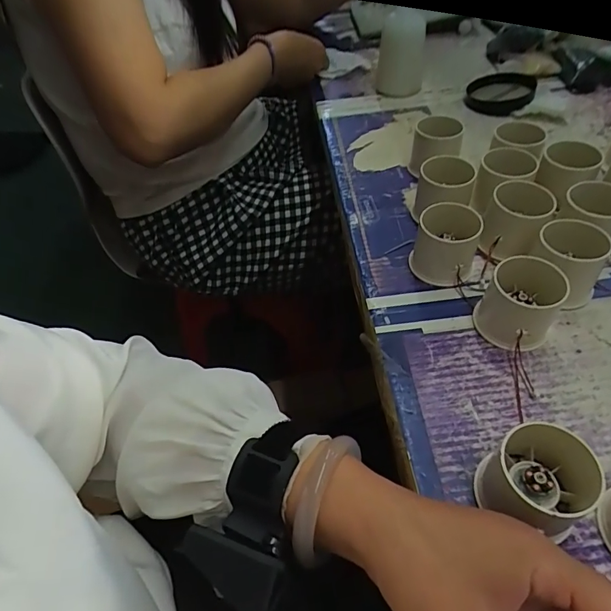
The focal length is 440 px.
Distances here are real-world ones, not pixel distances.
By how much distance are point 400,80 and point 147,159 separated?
358 mm

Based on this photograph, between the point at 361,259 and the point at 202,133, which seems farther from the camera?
the point at 202,133

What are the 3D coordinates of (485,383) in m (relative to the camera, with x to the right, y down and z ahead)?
(0.131, 0.057, 0.319)

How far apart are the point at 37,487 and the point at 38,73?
53.8 centimetres

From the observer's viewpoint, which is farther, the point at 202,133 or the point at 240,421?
the point at 202,133

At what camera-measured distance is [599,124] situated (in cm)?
52.5

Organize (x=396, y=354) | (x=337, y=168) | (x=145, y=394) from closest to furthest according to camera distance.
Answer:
(x=145, y=394) → (x=396, y=354) → (x=337, y=168)

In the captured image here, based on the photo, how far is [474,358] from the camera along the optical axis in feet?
1.09

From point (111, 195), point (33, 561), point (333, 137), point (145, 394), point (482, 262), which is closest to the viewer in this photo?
point (33, 561)

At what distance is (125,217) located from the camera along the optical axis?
26.45 inches

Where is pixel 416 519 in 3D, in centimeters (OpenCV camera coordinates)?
(5.1, 9.8, 20.0)

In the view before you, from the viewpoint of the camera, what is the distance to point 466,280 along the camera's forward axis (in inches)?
15.09

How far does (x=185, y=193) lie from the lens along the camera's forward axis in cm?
62.4

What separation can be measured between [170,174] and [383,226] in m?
0.31

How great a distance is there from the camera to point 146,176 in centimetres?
57.9

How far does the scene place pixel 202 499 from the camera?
0.26 metres

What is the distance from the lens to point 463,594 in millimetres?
179

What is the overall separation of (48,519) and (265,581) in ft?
0.35

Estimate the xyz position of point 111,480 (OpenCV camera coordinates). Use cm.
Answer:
(-14.0, 12.6, 31.5)

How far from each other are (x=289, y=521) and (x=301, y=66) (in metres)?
0.65

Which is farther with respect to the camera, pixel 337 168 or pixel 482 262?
pixel 337 168

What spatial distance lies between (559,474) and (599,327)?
0.463 ft

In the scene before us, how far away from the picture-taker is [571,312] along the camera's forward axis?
353mm
